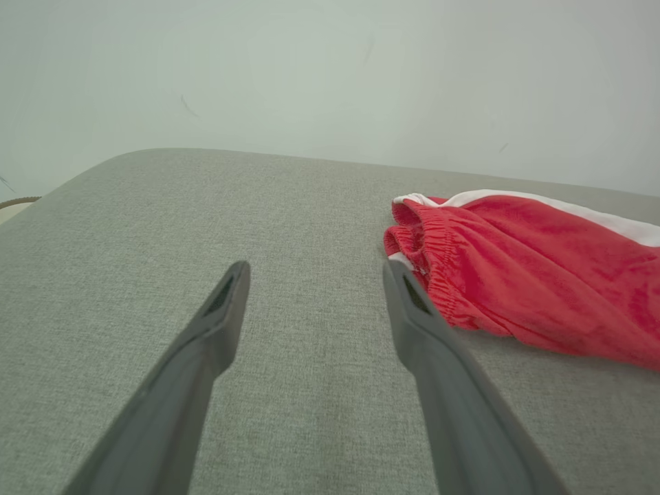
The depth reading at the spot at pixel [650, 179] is 59.2 cm.
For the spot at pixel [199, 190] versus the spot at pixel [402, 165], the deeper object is the spot at pixel [402, 165].
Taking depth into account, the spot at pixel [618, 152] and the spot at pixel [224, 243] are 66.8 cm apart.
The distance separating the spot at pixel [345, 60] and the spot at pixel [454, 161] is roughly 24.9 cm.
